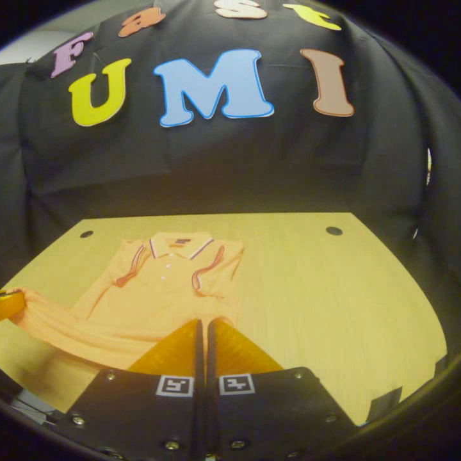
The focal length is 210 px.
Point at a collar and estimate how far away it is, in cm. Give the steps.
Location: (184, 244)
Opposite edges: (150, 245), (206, 245)
Size in the image = 206 - 150 = 56 px
True size: about 15.4 cm
Distance from the camera = focal length * true size / size in the image = 210 * 15.4 / 56 = 57.8 cm
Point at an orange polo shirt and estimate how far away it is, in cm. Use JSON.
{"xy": [164, 285], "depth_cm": 40.9}
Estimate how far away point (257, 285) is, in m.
0.390
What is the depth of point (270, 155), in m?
0.568
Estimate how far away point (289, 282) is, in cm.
38.5
